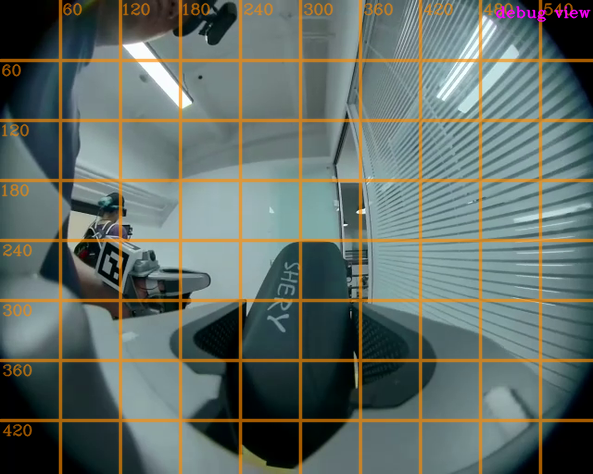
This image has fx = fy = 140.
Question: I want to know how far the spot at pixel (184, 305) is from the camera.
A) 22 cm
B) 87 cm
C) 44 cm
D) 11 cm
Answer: A

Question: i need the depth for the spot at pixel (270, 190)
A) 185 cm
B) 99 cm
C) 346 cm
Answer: A

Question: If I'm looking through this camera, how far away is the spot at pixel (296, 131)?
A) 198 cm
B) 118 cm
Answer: A

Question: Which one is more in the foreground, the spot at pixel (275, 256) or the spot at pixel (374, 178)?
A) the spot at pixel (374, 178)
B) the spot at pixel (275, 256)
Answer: A

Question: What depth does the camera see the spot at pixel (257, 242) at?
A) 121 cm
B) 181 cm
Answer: B

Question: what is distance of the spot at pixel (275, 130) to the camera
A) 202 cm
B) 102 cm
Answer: A

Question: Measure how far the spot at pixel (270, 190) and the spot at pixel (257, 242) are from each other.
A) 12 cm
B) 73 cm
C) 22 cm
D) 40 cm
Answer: B

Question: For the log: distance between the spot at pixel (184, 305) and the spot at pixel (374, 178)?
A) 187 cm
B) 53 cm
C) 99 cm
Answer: C

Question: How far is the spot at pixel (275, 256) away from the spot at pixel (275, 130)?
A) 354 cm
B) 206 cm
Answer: B

